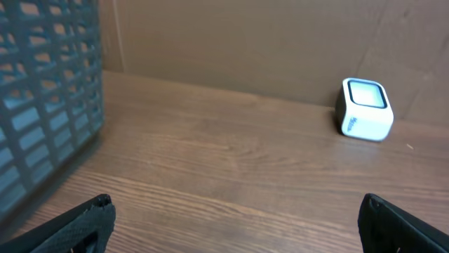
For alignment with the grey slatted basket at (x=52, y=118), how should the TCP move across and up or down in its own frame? left by 19.0 centimetres, then down by 2.8 centimetres
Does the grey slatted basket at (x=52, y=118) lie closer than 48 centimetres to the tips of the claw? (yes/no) yes
